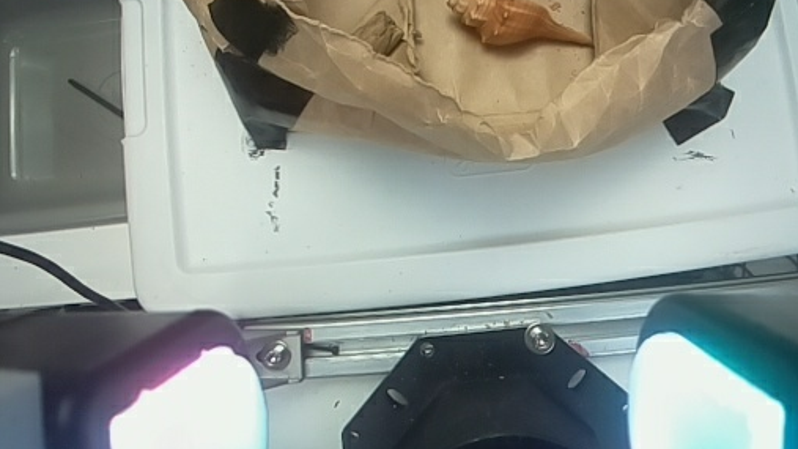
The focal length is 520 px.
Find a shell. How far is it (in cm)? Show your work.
Position in the image: (515, 16)
Edges: (510, 45), (529, 0)
Size in pixels = √((529 − 510)² + (45 − 0)²) = 49 px
Real size ≈ 2.5 cm
Depth = focal length × real size / size in pixels = 520 × 2.5 / 49 = 26.5 cm
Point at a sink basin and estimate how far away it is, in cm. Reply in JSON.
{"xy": [43, 90], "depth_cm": 37.2}
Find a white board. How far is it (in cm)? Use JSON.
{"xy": [501, 216], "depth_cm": 27.9}
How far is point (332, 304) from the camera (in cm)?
28.2
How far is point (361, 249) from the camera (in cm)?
28.3
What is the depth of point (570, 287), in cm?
27.5
